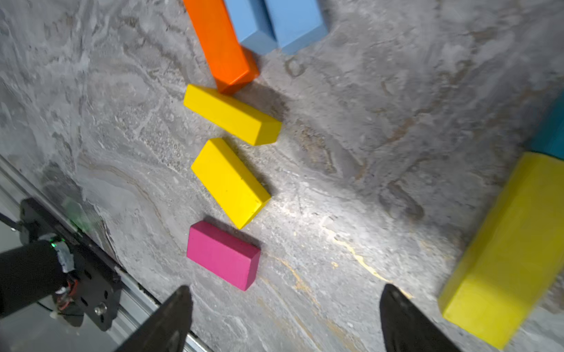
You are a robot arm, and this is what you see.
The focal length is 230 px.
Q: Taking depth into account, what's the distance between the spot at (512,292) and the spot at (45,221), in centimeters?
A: I'd say 45.4 cm.
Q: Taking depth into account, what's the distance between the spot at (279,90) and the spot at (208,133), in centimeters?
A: I'd say 7.0 cm.
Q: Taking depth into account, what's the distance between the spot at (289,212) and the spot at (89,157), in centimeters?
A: I'd say 24.3 cm.
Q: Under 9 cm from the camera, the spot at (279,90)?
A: no
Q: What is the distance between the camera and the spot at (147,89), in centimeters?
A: It's 21.1 cm away.
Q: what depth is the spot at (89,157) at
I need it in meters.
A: It's about 0.265 m away.
